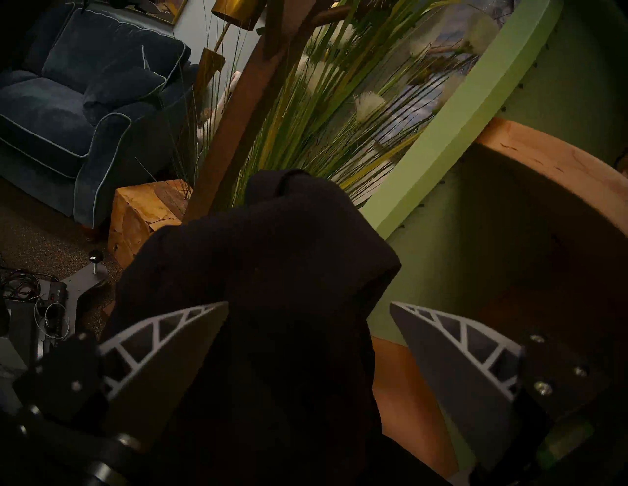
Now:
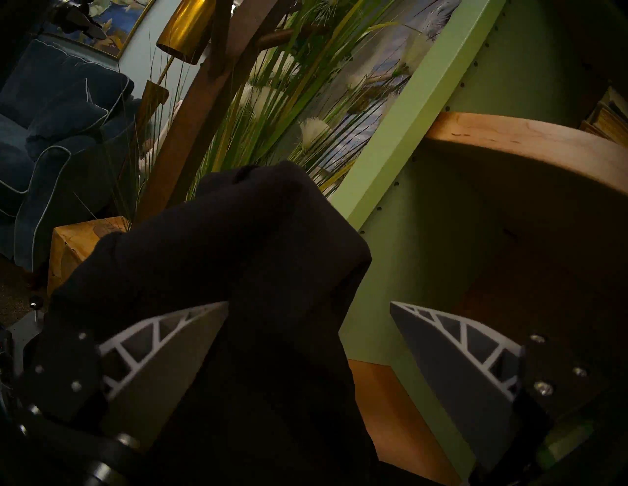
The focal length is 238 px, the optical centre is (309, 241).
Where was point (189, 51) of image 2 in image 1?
[245, 18]
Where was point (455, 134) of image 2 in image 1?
[504, 145]
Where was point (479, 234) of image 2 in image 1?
[524, 237]
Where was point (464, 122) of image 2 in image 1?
[515, 134]
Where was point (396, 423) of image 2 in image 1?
[411, 403]
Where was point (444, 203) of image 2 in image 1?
[491, 204]
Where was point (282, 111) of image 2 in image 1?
[337, 88]
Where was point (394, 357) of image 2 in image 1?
hidden
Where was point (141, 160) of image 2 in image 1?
[199, 129]
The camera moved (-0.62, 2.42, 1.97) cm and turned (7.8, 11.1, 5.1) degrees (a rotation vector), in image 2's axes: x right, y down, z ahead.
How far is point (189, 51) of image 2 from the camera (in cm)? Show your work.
Same point in image 1: (245, 18)
Lens distortion: too large to triangulate
Estimated depth ≈ 91.5 cm
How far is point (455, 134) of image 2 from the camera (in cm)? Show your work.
Same point in image 1: (504, 145)
Lens distortion: too large to triangulate
Estimated depth ≈ 17.7 cm
